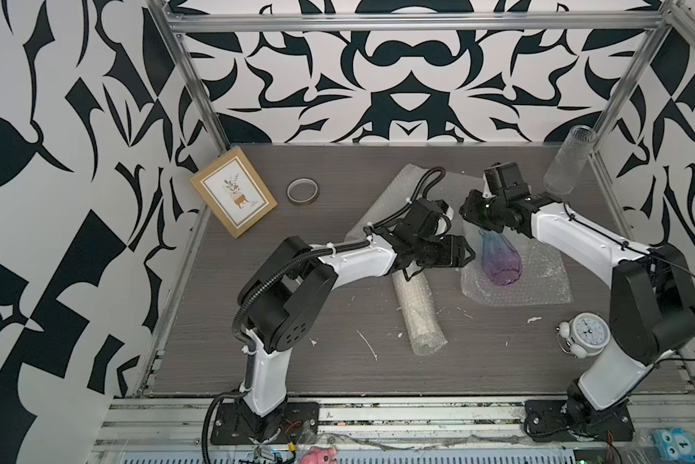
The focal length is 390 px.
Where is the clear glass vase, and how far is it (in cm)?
(563, 172), 109.0 cm
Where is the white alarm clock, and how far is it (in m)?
(587, 334), 0.826 m
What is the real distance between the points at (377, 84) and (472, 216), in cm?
49.0
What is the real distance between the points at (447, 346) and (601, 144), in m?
0.833
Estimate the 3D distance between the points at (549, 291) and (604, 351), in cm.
34.0
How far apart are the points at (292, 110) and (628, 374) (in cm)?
101.4
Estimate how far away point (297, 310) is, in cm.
49.3
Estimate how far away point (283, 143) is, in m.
1.268
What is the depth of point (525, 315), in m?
0.894
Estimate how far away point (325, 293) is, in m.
0.506
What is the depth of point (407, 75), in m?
1.083
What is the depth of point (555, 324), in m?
0.866
